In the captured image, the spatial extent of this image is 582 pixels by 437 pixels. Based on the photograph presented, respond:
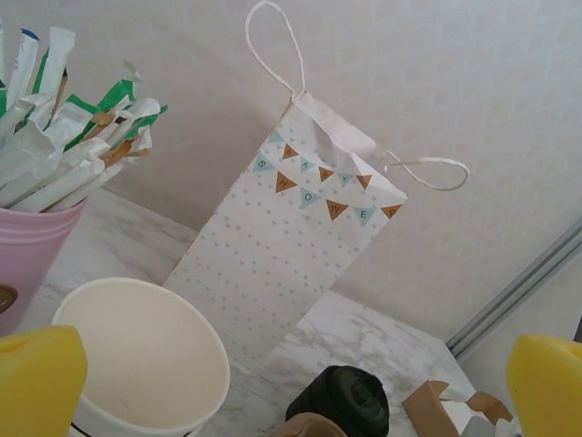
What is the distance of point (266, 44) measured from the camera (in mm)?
547

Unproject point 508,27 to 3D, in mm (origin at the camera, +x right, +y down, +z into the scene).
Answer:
(310, -272, 597)

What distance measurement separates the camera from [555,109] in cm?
68.8

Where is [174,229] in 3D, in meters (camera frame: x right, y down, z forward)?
(-0.168, 0.016, 0.608)

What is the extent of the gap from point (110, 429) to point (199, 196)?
505 mm

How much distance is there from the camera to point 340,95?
23.70 inches

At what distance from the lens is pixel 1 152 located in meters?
0.195

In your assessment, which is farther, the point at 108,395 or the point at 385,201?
the point at 385,201

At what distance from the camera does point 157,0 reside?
49.7 centimetres

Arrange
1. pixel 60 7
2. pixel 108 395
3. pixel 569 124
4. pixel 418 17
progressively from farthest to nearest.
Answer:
1. pixel 569 124
2. pixel 418 17
3. pixel 60 7
4. pixel 108 395

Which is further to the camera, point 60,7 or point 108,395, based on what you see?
point 60,7

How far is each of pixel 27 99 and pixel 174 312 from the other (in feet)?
0.416

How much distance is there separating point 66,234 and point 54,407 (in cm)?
20.7

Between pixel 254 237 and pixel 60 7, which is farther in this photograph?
pixel 60 7

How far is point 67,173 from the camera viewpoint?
8.41 inches

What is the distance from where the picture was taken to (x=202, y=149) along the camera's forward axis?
0.608 meters

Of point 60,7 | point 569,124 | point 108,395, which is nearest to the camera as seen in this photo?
point 108,395

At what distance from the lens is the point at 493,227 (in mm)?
807

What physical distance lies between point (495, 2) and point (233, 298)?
1.758ft

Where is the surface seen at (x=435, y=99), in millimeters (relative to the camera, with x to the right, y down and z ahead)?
(219, -179, 635)

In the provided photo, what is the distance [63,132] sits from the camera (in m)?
0.203

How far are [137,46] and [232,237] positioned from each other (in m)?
0.322

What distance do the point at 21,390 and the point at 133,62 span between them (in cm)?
52.8
